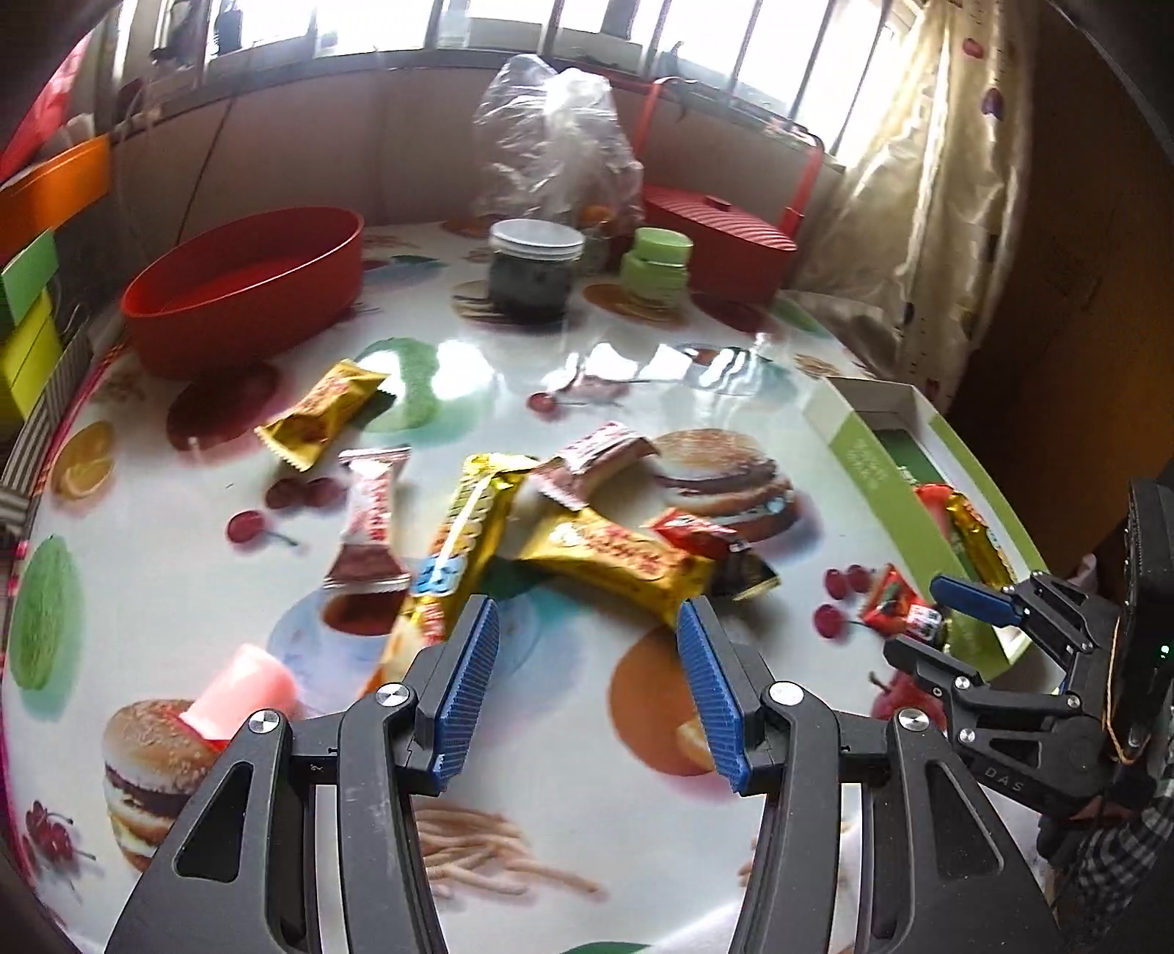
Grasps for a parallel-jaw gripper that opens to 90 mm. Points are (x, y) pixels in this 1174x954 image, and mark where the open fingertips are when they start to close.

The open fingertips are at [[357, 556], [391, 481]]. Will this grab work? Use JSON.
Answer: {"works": false, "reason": "too_narrow"}

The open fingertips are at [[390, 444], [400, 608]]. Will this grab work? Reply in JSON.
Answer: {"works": true}

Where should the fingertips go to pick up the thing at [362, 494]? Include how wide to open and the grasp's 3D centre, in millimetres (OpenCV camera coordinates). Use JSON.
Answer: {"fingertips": [[331, 518], [420, 514]], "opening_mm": 42, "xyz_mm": [-92, 10, 183]}

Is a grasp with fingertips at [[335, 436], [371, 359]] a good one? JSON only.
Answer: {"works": false, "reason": "finger_hits_object"}

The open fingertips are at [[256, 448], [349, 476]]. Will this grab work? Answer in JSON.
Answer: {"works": false, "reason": "blocked"}

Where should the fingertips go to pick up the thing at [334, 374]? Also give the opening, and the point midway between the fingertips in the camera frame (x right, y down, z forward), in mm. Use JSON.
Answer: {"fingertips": [[282, 409], [414, 405]], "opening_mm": 80, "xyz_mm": [-130, -47, 220]}

